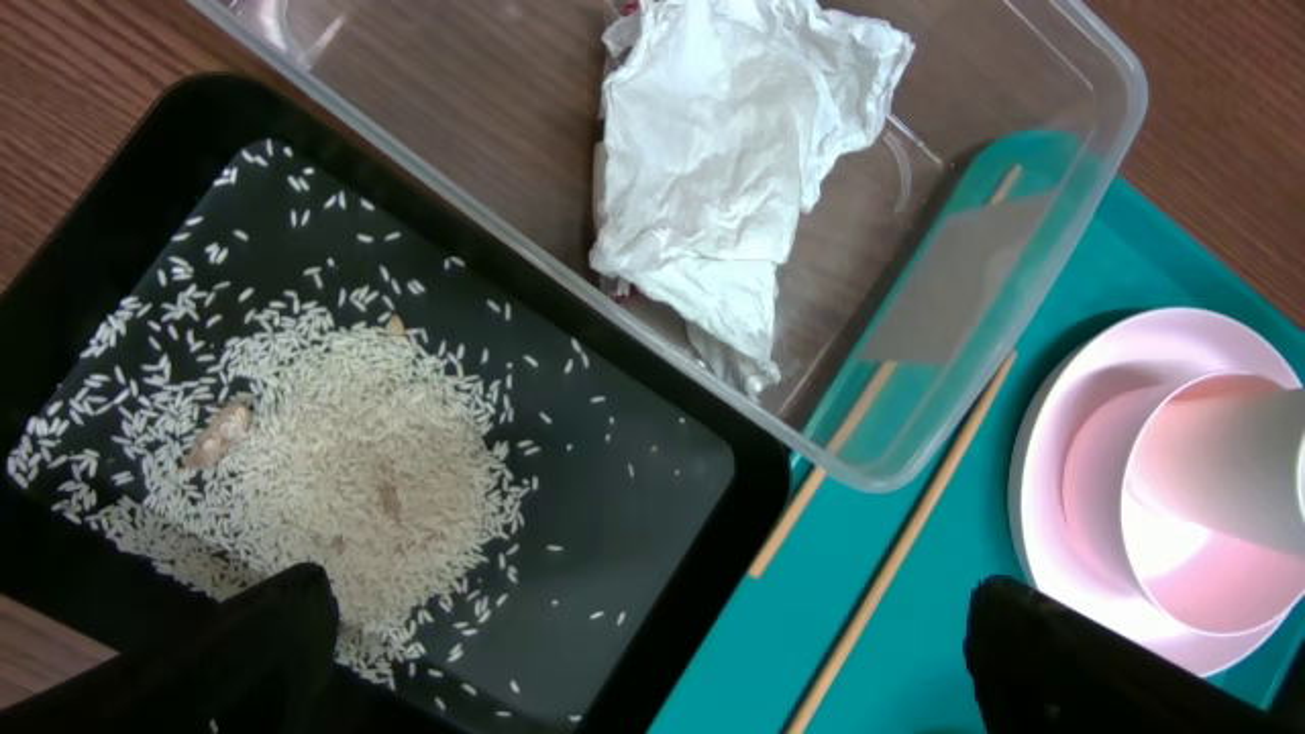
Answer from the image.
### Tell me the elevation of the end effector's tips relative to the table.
About 191 mm

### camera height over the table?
About 287 mm

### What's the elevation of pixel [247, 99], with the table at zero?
About 24 mm

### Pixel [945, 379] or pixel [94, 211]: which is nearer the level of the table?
Pixel [94, 211]

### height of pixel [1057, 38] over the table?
About 90 mm

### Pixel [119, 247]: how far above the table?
About 17 mm

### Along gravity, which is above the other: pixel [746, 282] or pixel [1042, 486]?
Pixel [746, 282]

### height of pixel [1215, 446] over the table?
About 51 mm

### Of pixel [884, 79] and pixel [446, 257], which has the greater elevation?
Pixel [884, 79]

